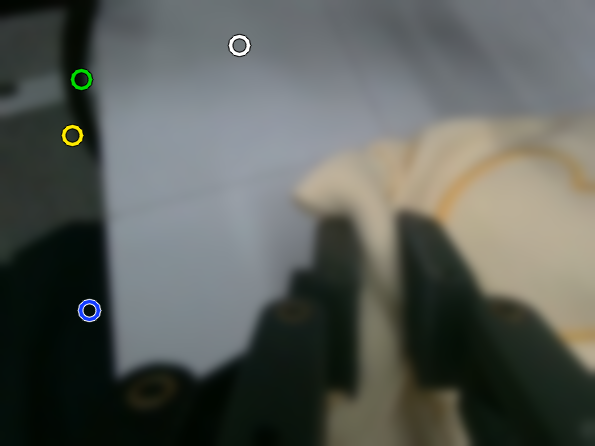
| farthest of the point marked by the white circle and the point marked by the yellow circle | The point marked by the yellow circle |
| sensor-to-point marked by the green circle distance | 19.6 cm |
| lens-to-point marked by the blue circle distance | 21.7 cm |
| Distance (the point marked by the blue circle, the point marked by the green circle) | 11.2 cm |
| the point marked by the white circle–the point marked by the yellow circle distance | 96.5 cm |
